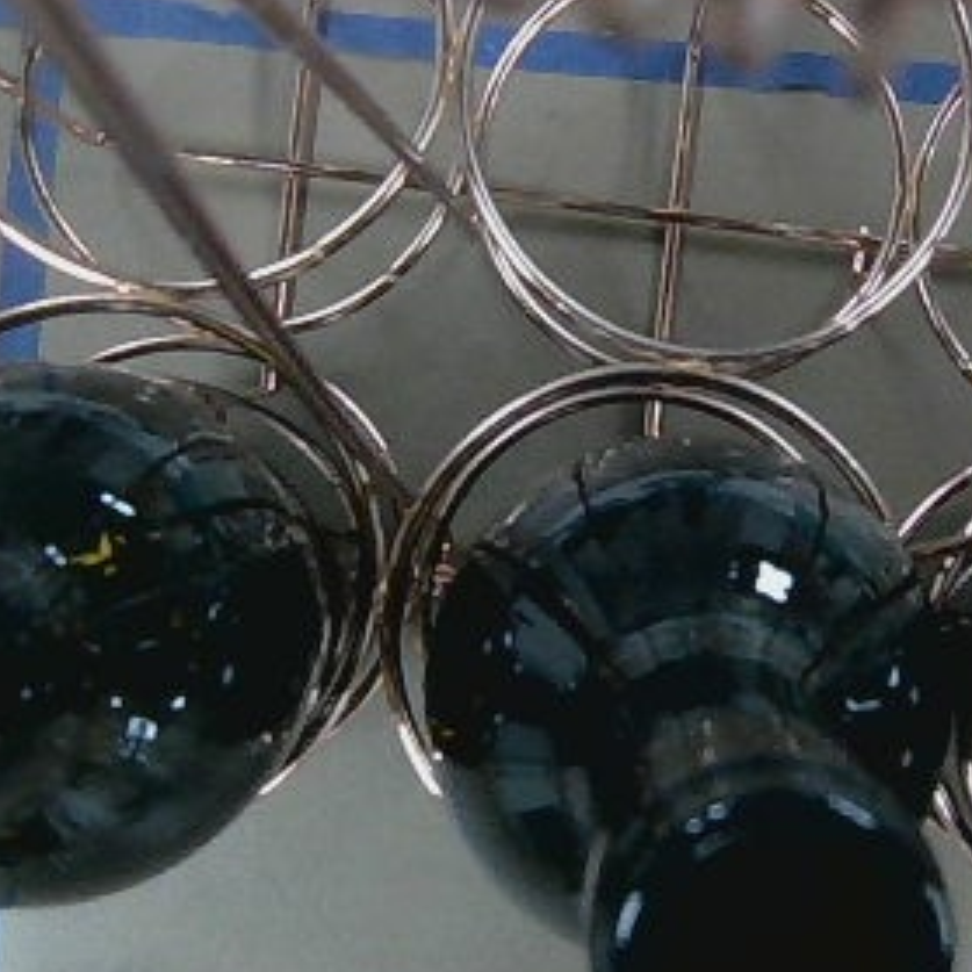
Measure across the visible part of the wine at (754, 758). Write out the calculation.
Real size ≈ 6.3 cm
Opposite edges: (545, 915), (932, 625)
Size in the image = √((932 − 545)² + (915 − 625)²) = 484 px
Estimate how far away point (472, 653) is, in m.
0.212
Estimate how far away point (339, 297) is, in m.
0.369
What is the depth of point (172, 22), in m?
0.368
